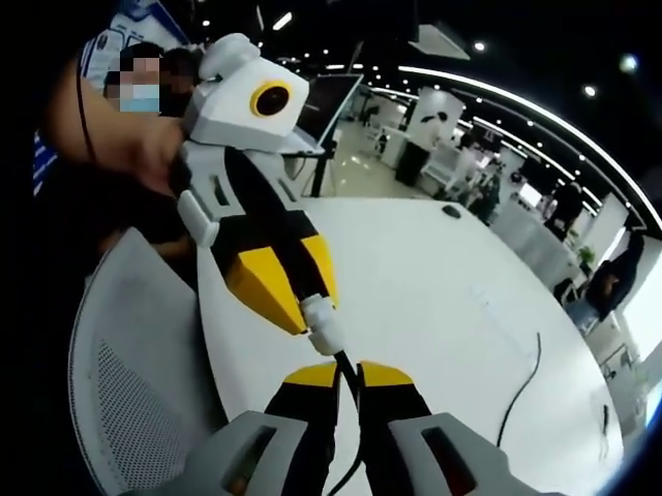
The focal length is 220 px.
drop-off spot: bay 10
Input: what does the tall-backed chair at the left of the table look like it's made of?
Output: its back looks like perforated light grey plastic or mesh.
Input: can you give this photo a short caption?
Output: two grippers meeting over a white table in an office
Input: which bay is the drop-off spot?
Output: bay 10
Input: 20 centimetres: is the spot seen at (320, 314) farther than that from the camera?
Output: no
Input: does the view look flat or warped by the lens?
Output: warped, like a fisheye
